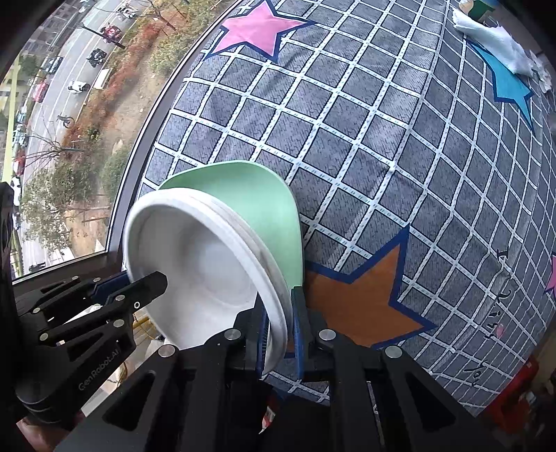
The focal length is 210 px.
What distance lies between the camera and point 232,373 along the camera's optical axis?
0.213 ft

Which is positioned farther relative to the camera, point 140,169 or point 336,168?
point 140,169

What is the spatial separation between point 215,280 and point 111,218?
32.63 inches

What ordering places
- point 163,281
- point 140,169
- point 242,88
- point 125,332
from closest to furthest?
point 125,332, point 163,281, point 242,88, point 140,169

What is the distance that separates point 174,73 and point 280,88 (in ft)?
2.259

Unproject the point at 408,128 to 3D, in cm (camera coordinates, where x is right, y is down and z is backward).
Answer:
(11.8, -10.0, -15.3)

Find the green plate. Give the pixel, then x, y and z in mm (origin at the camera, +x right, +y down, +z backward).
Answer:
[253, 201], at (-21, -28, -168)

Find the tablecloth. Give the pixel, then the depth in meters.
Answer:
(347,121), 0.166 meters

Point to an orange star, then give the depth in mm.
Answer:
(361,298), 190 mm

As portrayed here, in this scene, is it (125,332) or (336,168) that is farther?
(336,168)

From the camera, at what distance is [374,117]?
16.1cm

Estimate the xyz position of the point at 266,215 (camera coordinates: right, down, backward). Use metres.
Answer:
(-0.011, -0.018, -0.167)

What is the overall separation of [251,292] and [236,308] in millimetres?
19

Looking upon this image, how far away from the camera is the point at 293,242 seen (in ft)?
0.523

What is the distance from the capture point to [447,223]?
0.526 feet

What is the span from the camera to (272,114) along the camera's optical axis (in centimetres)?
17.6

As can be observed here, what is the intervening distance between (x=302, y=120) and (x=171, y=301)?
19.3 cm

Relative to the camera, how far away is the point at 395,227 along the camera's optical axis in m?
0.173

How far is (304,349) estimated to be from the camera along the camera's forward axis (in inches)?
2.93

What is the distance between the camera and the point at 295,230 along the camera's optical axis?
0.156 metres
